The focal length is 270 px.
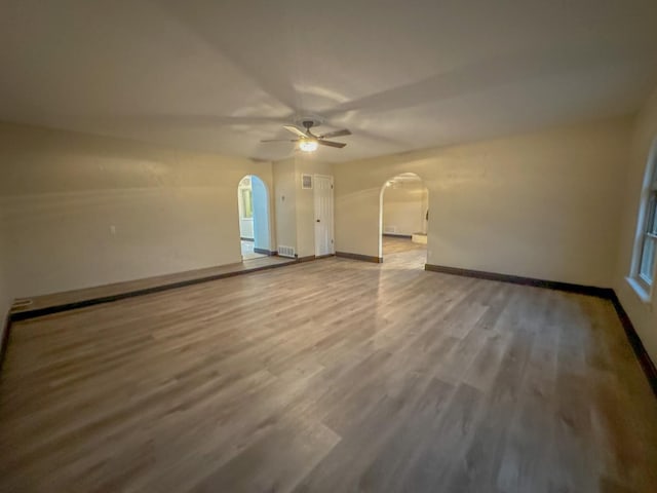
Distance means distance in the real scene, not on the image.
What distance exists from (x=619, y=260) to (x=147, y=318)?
6444 millimetres

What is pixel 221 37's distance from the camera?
6.50 feet

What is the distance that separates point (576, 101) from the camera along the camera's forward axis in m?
3.20

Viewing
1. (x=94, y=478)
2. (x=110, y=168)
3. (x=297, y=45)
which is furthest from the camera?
(x=110, y=168)

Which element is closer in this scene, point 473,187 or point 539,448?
point 539,448

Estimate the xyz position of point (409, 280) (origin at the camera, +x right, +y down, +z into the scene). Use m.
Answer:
(1.53, 0.65, 5.14)

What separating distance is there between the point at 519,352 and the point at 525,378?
0.45 meters

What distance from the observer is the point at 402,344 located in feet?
9.11

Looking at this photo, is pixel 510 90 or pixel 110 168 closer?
pixel 510 90

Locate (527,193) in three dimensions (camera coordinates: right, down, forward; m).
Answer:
(3.35, -0.89, 4.58)

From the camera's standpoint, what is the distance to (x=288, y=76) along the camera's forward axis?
2525 millimetres

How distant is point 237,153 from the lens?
585 cm

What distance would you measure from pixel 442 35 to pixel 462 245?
416cm

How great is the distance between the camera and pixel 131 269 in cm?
490

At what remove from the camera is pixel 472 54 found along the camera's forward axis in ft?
7.30

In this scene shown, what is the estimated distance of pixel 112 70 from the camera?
240 cm

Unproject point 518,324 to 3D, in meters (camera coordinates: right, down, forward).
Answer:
(2.27, 0.92, 3.24)

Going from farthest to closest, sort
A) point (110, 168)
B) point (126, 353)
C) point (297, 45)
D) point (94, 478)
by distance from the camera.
1. point (110, 168)
2. point (126, 353)
3. point (297, 45)
4. point (94, 478)

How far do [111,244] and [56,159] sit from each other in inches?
57.3

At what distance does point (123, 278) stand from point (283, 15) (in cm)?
498

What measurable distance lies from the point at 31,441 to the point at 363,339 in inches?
99.1

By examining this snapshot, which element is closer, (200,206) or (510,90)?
(510,90)

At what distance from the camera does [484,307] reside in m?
3.76
